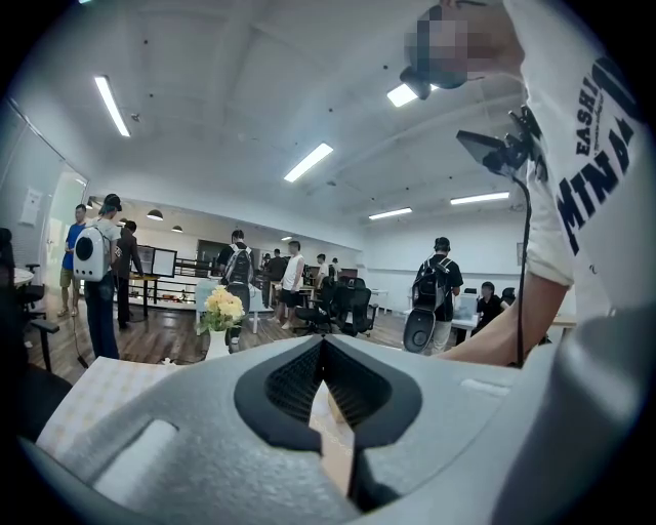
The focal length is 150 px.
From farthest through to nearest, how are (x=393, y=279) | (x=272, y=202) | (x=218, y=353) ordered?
(x=393, y=279) > (x=272, y=202) > (x=218, y=353)

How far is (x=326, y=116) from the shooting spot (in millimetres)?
1992

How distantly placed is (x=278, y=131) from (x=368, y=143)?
169.6 cm

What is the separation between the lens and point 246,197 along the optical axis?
3208 mm

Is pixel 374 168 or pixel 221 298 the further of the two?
pixel 374 168

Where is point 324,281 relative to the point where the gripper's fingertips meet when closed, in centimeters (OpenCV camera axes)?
(-3.4, 32.7, 272.2)

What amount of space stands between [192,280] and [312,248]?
156.83 inches

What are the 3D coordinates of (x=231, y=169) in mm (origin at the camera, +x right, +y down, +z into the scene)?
(-2149, -2075, 2912)

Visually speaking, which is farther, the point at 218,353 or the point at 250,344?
the point at 250,344

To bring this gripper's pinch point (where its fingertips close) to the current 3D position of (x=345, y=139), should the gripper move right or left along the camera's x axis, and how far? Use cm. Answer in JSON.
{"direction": "right", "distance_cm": 36.1}

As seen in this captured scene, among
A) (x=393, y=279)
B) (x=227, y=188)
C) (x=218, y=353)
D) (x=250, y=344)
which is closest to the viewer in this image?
(x=218, y=353)

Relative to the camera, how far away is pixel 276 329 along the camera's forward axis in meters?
2.714

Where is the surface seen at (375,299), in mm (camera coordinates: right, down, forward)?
(1717, 1351, 5125)

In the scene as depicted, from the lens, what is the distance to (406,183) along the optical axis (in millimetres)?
3203

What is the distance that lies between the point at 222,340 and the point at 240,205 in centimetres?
345.2

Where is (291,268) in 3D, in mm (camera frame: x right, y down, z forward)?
(-633, 136, 2831)

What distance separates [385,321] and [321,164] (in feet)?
13.755

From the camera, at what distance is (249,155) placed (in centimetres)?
291.0

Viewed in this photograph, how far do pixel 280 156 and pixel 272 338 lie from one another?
365.5 centimetres

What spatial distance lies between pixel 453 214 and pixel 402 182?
1854 mm

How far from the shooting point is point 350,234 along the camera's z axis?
17.351 feet

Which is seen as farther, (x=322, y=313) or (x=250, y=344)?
(x=322, y=313)

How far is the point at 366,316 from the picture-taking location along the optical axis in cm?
214.5

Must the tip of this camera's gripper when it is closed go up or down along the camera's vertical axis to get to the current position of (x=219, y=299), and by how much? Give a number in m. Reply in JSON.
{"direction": "down", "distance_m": 0.074}

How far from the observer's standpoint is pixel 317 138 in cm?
248.6

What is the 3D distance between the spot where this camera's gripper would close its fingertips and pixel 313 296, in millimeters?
4030

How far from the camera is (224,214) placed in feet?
9.631
